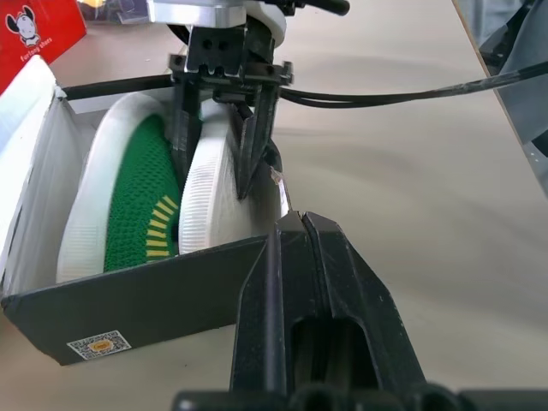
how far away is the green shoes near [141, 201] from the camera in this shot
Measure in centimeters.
18.0 cm
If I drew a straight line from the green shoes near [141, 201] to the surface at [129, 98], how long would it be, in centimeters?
7.9 cm
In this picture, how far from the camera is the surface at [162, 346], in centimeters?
18.3 cm
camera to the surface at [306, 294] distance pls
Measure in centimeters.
6.3 cm
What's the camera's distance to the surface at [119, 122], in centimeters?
19.9 cm
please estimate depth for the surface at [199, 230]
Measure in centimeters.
16.8 cm
